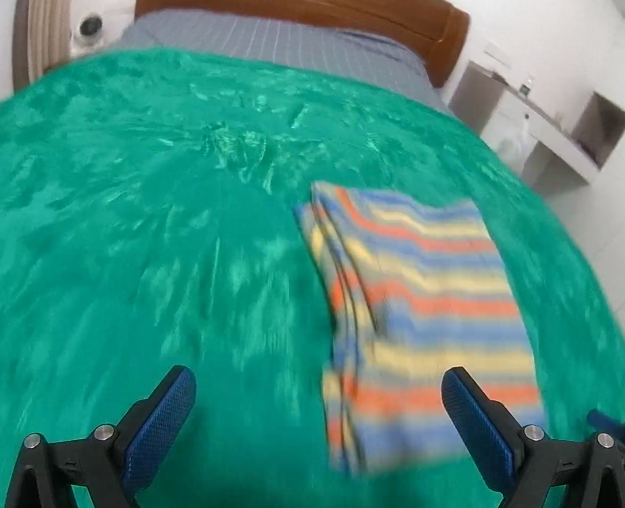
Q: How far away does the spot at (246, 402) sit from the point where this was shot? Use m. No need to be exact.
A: 0.15 m.
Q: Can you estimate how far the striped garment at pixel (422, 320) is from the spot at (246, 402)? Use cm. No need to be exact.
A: 13 cm.
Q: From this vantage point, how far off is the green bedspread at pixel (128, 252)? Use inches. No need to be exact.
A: 8 in.
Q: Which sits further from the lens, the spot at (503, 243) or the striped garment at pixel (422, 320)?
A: The spot at (503, 243).
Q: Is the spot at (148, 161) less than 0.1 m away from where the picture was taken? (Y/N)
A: N.
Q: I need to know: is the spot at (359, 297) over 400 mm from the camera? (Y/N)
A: N.
